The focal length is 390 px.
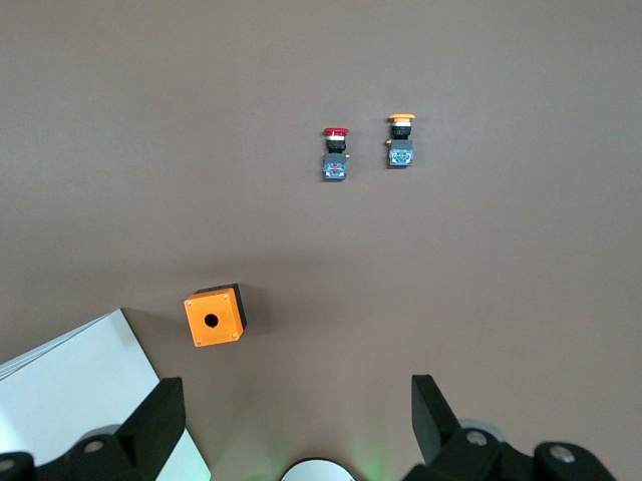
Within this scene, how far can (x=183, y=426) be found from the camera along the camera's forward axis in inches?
5.95

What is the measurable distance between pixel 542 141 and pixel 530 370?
15.09 inches

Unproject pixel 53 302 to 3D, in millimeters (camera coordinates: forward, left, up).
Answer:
(664, 466, -104)

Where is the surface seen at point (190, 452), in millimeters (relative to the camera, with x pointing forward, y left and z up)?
(671, 232, -367)

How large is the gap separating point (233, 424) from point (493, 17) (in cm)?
79.3

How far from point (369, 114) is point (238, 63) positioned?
0.22 metres

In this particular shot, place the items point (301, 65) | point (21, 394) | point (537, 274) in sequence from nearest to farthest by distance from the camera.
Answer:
point (21, 394) → point (301, 65) → point (537, 274)

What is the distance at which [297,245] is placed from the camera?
0.64 metres

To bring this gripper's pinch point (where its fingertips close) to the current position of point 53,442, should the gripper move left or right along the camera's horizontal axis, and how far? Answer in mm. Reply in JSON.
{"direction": "left", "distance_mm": 293}

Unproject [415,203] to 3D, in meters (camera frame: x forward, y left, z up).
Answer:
(0.624, -0.149, 0.061)

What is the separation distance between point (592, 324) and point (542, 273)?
12.7cm

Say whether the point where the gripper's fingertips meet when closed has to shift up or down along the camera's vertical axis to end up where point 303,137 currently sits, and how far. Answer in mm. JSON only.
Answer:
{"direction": "up", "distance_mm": 225}

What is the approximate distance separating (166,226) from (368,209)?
334 millimetres

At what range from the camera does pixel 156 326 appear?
0.67 m

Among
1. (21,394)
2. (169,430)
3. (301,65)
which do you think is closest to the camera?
(169,430)

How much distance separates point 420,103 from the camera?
1.969 ft

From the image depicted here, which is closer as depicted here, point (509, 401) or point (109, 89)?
point (109, 89)

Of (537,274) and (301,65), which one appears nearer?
(301,65)

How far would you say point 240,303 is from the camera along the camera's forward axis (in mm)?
644

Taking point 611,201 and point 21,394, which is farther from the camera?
point 611,201

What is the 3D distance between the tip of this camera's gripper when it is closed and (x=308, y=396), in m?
0.56

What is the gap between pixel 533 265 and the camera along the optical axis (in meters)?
0.63

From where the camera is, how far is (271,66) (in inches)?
23.53

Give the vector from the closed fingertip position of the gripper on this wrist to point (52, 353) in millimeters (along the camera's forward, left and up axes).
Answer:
(320, 330, -81)

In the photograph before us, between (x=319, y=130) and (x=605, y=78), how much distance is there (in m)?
0.44

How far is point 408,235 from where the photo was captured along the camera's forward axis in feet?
2.07

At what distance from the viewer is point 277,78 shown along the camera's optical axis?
0.60m
